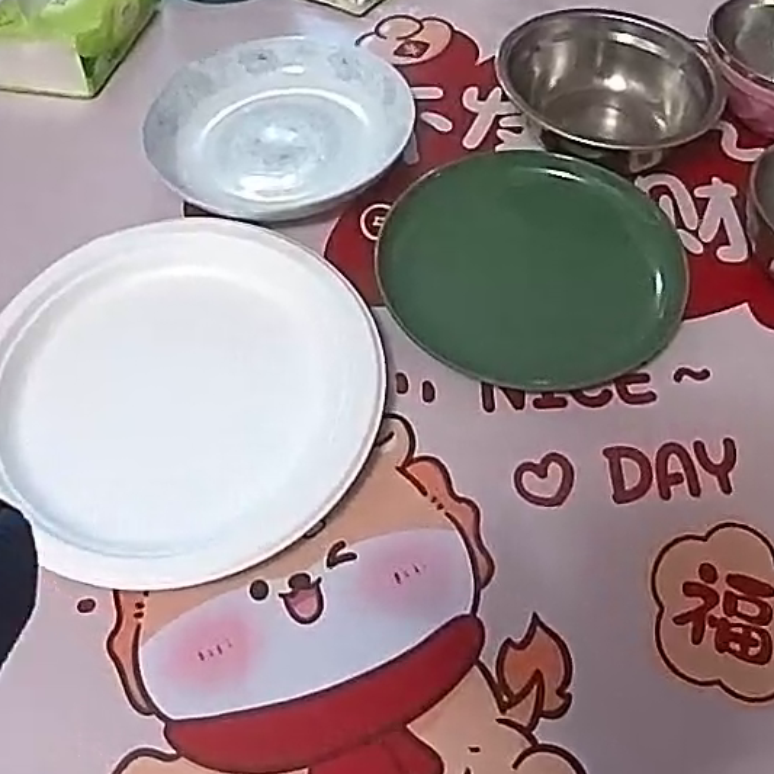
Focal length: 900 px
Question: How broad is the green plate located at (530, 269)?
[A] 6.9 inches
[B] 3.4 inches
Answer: A

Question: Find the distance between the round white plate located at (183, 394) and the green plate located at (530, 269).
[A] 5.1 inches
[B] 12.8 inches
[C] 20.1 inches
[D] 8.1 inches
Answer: D

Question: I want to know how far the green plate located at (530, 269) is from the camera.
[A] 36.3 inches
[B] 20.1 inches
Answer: B

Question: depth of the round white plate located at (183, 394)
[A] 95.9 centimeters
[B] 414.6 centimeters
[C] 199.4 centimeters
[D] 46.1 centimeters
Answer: D

